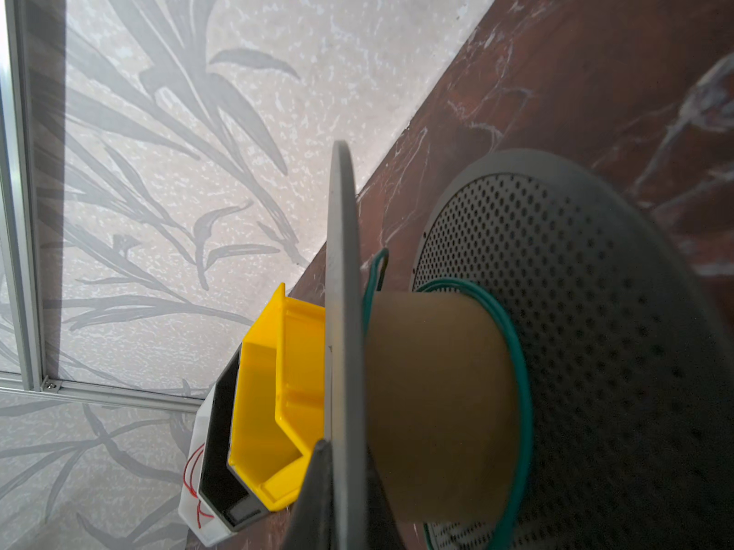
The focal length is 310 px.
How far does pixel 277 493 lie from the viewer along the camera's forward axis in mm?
286

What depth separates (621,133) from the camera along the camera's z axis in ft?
0.587

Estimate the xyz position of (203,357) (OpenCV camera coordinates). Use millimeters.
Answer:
(-396, 187, 710)

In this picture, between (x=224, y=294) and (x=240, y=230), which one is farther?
(x=224, y=294)

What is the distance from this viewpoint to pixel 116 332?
59.7cm

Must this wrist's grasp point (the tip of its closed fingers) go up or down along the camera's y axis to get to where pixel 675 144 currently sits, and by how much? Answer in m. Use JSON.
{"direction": "up", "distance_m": 0.108}

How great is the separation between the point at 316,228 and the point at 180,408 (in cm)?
67.1

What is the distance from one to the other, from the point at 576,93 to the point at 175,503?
99.8cm

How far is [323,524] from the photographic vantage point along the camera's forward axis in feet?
0.205

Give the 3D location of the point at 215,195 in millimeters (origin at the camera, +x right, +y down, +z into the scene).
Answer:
(-222, -109, 432)

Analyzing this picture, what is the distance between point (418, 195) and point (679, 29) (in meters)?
0.179

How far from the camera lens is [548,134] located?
214mm

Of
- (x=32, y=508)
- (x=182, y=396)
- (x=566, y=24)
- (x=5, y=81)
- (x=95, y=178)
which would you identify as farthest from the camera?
(x=182, y=396)

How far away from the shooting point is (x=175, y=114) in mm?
353

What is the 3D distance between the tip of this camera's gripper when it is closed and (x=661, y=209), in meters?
0.175

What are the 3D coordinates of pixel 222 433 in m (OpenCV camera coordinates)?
(-0.205, 0.210, 0.416)

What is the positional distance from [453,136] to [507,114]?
5.2cm

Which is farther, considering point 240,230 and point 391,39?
point 240,230

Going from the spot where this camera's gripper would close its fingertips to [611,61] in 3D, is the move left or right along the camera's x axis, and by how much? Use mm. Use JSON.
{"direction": "right", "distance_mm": 150}

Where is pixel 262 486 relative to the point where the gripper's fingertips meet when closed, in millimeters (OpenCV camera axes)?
(-94, 145, 203)

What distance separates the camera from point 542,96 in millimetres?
227

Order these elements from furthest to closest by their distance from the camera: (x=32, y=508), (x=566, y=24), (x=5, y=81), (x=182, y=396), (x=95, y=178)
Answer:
1. (x=182, y=396)
2. (x=32, y=508)
3. (x=95, y=178)
4. (x=5, y=81)
5. (x=566, y=24)

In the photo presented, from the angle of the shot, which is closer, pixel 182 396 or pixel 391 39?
pixel 391 39

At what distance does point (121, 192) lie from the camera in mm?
403

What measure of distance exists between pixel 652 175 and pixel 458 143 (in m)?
0.149

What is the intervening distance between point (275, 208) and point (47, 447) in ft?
2.458

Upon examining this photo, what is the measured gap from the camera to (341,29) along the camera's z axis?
0.329 m
